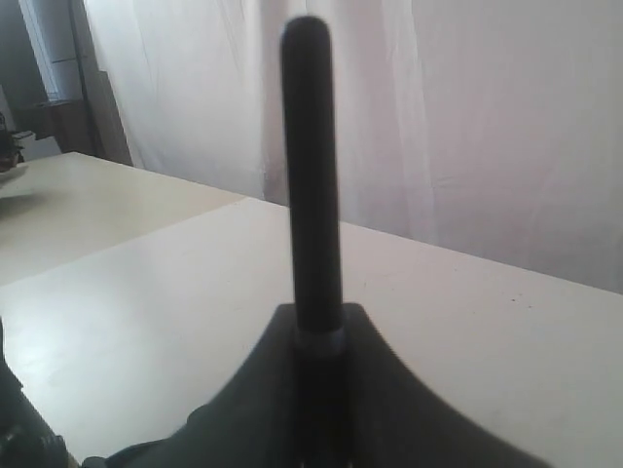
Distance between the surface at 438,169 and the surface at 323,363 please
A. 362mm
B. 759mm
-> B
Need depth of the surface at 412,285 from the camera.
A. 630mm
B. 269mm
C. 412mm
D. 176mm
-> A
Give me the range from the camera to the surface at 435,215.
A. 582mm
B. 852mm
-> B
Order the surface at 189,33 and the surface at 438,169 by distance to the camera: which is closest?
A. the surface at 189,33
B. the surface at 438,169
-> B
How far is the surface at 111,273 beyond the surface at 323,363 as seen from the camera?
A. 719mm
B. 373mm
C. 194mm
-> A
